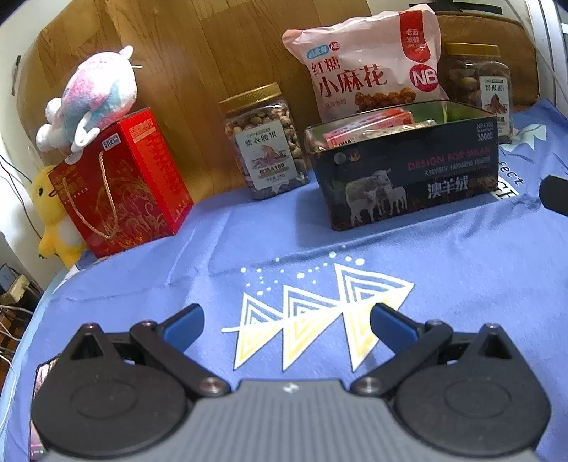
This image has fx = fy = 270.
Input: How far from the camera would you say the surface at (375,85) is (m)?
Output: The depth is 0.295 m.
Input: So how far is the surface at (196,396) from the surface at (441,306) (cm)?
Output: Roughly 16.1 cm.
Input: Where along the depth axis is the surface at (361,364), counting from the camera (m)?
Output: Close to 0.147 m.
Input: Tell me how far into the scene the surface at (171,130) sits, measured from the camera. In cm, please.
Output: Looks like 40.7 cm.
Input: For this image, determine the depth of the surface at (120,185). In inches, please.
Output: Roughly 12.8 in from the viewpoint.
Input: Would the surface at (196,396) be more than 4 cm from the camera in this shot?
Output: Yes.
